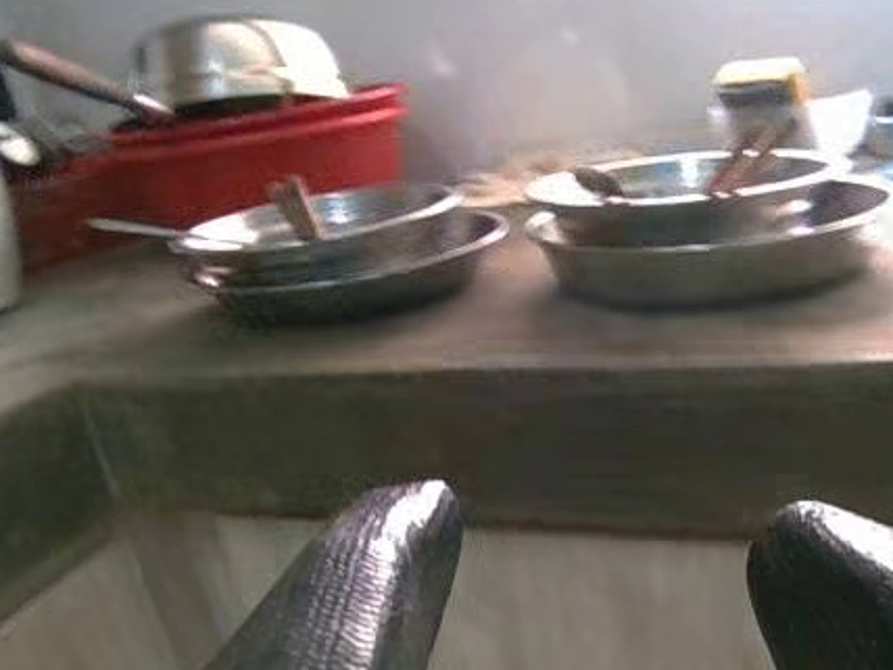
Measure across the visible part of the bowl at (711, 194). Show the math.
True size: about 12.5 cm
Edges: (554, 214), (827, 180)
Apparent size = sqrt((827 - 554)^2 + (214 - 180)^2) = 275 px
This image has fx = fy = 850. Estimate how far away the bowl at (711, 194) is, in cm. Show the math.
Depth = focal length * true size / apparent size = 850 * 12.5 / 275 = 38.6 cm
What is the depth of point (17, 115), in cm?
98.1
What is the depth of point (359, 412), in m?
0.38
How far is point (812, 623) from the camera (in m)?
0.09
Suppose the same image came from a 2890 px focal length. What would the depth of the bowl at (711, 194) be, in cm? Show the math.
Depth = focal length * true size / apparent size = 2890 * 12.5 / 275 = 131.4 cm
